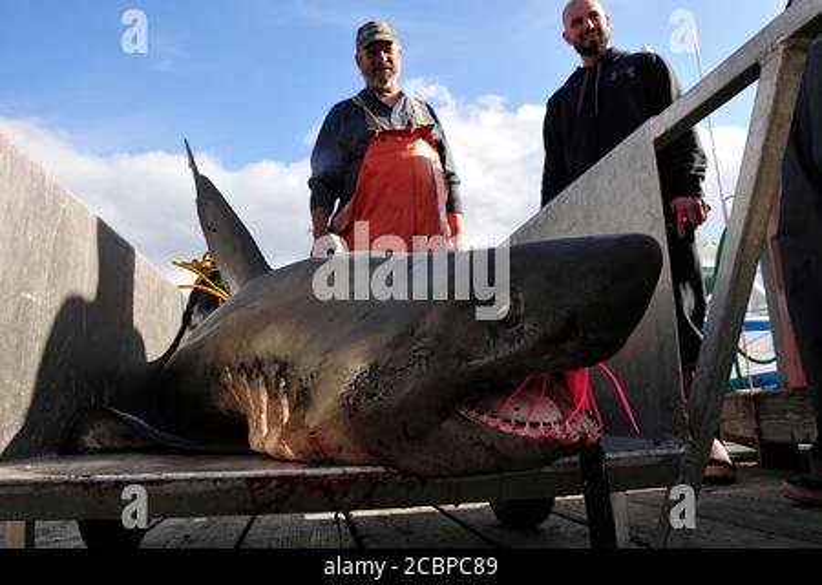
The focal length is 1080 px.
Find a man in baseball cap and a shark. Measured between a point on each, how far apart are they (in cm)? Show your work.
Man in baseball cap: at (384, 163), depth ≈ 383.8 cm
Shark: at (400, 351), depth ≈ 203.0 cm
Offset in the image plane ≈ 57.2 cm
Depth offset = 383.8 − 203.0 = 180.8 cm
Straight-line distance = √(offset in the image plane² + depth offset²) = √(57.2² + 180.8²) = 189.6 cm
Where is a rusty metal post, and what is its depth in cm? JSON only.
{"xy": [738, 262], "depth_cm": 208.3}
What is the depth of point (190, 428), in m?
2.922
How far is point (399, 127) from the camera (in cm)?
398.8
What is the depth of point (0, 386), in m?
2.299
